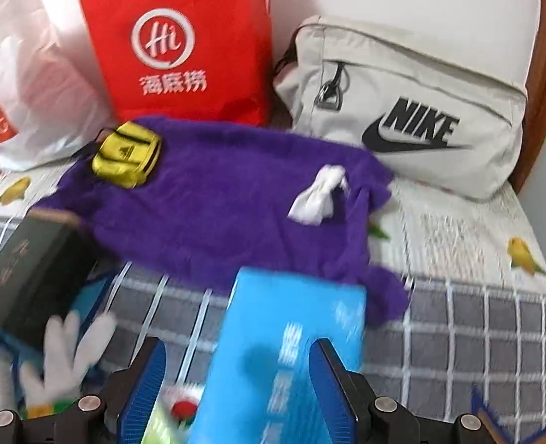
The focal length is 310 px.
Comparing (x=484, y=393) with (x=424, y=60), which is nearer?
(x=484, y=393)

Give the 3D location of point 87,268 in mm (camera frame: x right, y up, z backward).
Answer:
(-178, -41, -253)

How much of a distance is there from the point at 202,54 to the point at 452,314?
0.386 metres

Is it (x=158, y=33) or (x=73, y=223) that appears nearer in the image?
(x=73, y=223)

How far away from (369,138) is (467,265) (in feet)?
0.589

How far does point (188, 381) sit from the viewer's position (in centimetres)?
19.8

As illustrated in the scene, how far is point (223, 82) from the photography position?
1.177 feet

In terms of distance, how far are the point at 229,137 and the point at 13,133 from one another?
0.328 meters

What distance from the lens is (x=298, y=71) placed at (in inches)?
14.46

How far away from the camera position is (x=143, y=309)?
0.237 meters

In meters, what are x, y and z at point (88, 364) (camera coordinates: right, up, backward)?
(-0.139, -0.105, -0.182)

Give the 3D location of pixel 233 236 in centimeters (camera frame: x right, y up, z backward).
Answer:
(-3.7, -1.4, -28.8)

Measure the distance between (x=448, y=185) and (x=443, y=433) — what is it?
0.357m

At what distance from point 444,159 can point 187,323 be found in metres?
0.340

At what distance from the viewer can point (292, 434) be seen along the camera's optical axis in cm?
12.7

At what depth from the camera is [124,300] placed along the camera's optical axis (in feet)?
0.790

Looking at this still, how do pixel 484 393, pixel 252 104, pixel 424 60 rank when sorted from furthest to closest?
pixel 252 104
pixel 424 60
pixel 484 393

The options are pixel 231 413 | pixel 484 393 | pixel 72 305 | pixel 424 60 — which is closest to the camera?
pixel 231 413

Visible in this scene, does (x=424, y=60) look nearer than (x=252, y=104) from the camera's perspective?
Yes

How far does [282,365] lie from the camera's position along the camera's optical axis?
15.4cm

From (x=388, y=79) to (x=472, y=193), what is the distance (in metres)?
0.182

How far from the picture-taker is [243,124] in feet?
1.249

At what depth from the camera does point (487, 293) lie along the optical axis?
235mm
